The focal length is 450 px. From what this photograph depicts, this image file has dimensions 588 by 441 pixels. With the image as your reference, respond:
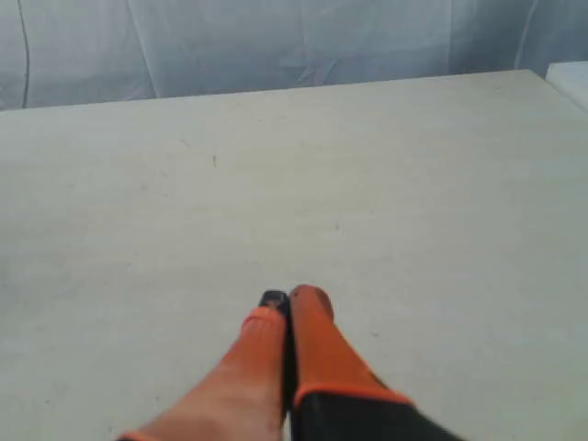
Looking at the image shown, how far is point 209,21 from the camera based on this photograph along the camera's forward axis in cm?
67.2

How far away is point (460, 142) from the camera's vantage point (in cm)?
50.6

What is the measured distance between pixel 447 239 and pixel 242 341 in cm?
33.0

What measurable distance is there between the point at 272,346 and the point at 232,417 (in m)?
0.023

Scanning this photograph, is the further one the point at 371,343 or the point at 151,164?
the point at 151,164

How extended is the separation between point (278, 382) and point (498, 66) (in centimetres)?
76.7

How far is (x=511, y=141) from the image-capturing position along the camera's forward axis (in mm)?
501

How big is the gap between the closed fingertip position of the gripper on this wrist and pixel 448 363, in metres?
0.213

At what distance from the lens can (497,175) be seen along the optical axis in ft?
1.486

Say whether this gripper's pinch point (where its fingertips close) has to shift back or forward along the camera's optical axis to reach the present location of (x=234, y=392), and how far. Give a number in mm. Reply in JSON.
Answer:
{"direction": "back", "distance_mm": 50}

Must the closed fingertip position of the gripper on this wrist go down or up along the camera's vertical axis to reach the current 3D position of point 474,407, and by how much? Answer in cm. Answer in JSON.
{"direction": "down", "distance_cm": 8.9}

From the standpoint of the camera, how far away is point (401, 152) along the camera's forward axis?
19.65 inches

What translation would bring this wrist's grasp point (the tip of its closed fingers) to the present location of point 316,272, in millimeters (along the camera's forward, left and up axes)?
(245, -20, -25)

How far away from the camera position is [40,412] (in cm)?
28.7

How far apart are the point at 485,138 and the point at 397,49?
0.859ft

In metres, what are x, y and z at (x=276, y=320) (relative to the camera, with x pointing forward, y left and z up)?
(0.097, 0.004, -0.025)

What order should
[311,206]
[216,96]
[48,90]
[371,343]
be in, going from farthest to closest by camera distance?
[48,90] → [216,96] → [311,206] → [371,343]

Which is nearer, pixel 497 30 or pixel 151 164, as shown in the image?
pixel 151 164

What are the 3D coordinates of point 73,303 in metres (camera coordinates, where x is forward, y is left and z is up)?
(0.357, 0.172, -0.079)

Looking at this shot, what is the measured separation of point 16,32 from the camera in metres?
0.682

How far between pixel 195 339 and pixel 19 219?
249 mm

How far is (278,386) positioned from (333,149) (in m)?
0.451

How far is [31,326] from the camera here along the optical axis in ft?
1.121

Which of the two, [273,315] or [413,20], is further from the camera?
[413,20]

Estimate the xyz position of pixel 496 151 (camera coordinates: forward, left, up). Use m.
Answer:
(0.488, -0.218, 0.055)

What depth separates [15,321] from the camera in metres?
0.347

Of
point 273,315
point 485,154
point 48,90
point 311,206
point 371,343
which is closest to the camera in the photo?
point 273,315
